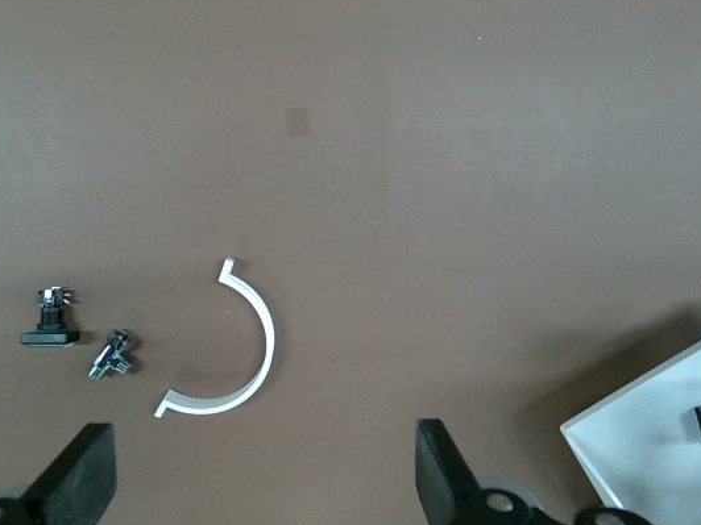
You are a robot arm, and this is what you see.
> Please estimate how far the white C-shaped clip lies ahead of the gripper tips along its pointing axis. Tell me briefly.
The approach-axis offset between the TCP and the white C-shaped clip is 393 mm.
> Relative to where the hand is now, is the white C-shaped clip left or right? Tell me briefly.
To center on the white C-shaped clip, the arm must translate left.
